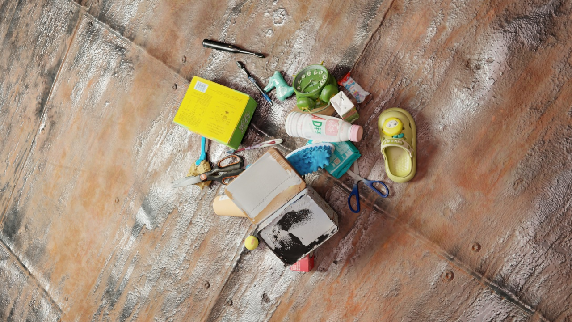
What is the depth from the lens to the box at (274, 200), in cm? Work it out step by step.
Opposite edges: (245, 170), (317, 247)
Real size parallel to the image plane ≈ 26.6 cm
Size in pixels = √((317 - 245)² + (247 - 170)²) = 105 px
Focal length ≈ 410 px
Distance = focal length × real size / size in pixels = 410 × 26.6 / 105 = 103.9 cm
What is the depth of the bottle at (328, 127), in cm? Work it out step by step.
Opposite edges: (285, 122), (362, 133)
Real size parallel to the image plane ≈ 20.0 cm
Size in pixels = √((362 - 285)² + (133 - 122)²) = 78 px
Distance = focal length × real size / size in pixels = 410 × 20.0 / 78 = 105.1 cm
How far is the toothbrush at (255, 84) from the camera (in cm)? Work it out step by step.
Opposite edges: (237, 61), (272, 103)
Real size parallel to the image plane ≈ 16.2 cm
Size in pixels = √((272 - 237)² + (103 - 61)²) = 55 px
Distance = focal length × real size / size in pixels = 410 × 16.2 / 55 = 120.8 cm
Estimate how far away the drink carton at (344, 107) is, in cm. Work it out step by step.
Opposite edges: (335, 95), (354, 120)
Real size parallel to the image plane ≈ 8.2 cm
Size in pixels = √((354 - 335)² + (120 - 95)²) = 31 px
Distance = focal length × real size / size in pixels = 410 × 8.2 / 31 = 108.5 cm
